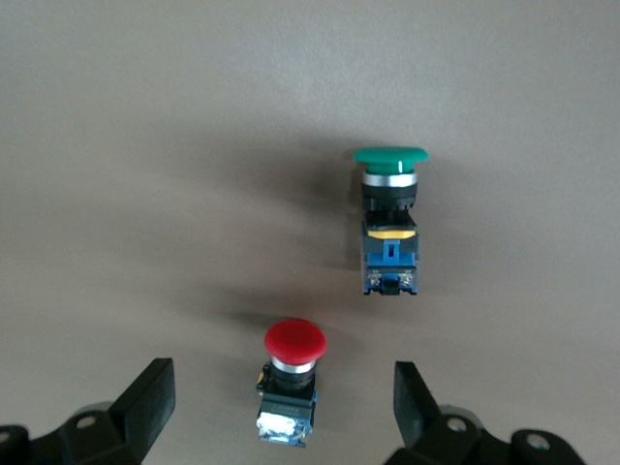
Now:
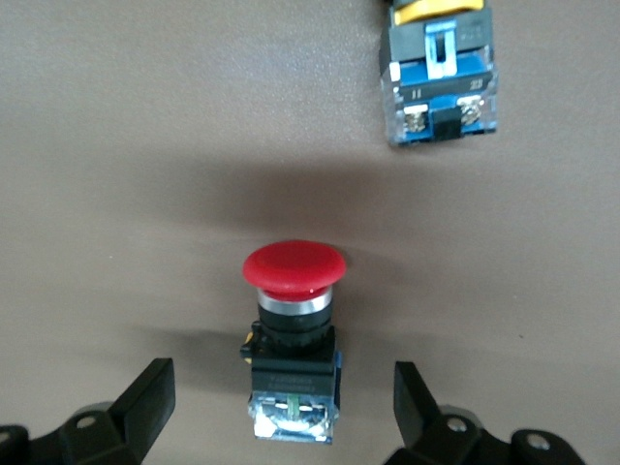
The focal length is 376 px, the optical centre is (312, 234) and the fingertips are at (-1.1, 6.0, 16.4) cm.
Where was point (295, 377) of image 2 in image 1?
[288, 407]
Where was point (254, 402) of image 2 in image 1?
[261, 418]
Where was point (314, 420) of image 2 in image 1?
[296, 433]
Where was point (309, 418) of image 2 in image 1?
[294, 431]
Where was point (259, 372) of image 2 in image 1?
[266, 401]
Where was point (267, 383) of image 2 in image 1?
[271, 408]
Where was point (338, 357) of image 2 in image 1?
[315, 395]
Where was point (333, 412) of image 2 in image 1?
[309, 428]
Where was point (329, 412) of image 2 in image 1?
[306, 428]
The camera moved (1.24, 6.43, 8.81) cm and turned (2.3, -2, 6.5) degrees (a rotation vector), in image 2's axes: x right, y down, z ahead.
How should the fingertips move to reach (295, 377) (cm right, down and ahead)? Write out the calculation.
Match in image 1: (288, 407)
Lens distortion: small
Corrected for the turn = (288, 407) rotated by (-2.3, 2, -6.5) degrees = (322, 426)
Parallax in y = 426 − 377 = 49 px
Pixels from centre = 426 − 234 = 192 px
Depth = (focal length × move down − pixels from centre × move ahead) / parallax = (376 × 6.43 − 192 × 8.81) / 49 = (2417.68 − 1691.52) / 49 = 726.16 / 49 = 14.8 cm
Right of the camera = (x − centre x) × depth / focal length = (295 − 312) × 14.8 / 376 = -0.7 cm
Down from the camera = (y − centre y) × depth / focal length = (377 − 234) × 14.8 / 376 = 5.6 cm
From the fingertips = (right, down, depth) − fingertips = (-0.7, 5.6, 14.8) − (-1.1, 6.0, 16.4) = (0.4, -0.4, -1.6) cm
Between the fingers? yes
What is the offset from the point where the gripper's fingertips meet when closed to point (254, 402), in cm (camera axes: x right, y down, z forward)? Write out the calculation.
Match in image 1: (261, 418)
Lens distortion: small
Corrected for the turn = (261, 418) rotated by (-2.3, 2, -6.5) degrees = (296, 440)
Parallax in x = 296 − 254 = 42 px
Pixels from centre = 296 − 312 = -16 px
Depth = (focal length × move right − pixels from centre × move ahead) / parallax = (376 × 1.24 − (-16) × 8.81) / 42 = (466.24 − (-140.96)) / 42 = 607.2 / 42 = 14.5 cm
Right of the camera = (x − centre x) × depth / focal length = (254 − 312) × 14.5 / 376 = -2.2 cm
Down from the camera = (y − centre y) × depth / focal length = (402 − 234) × 14.5 / 376 = 6.5 cm
From the fingertips = (right, down, depth) − fingertips = (-2.2, 6.5, 14.5) − (-1.1, 6.0, 16.4) = (-1.1, 0.5, -1.9) cm
Between the fingers? yes
